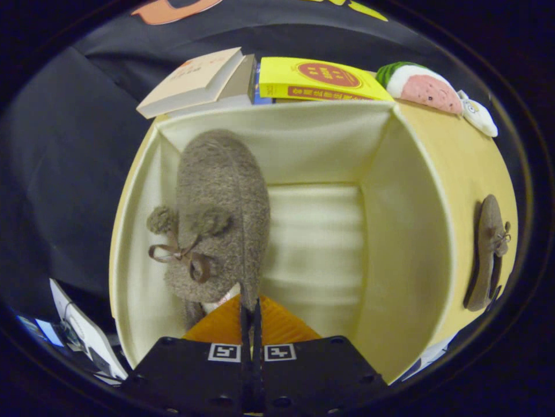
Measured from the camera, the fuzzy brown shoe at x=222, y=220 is 11.2 cm away.
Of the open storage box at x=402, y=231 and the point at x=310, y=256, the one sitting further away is the point at x=310, y=256.
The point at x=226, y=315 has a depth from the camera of 9.6 cm.
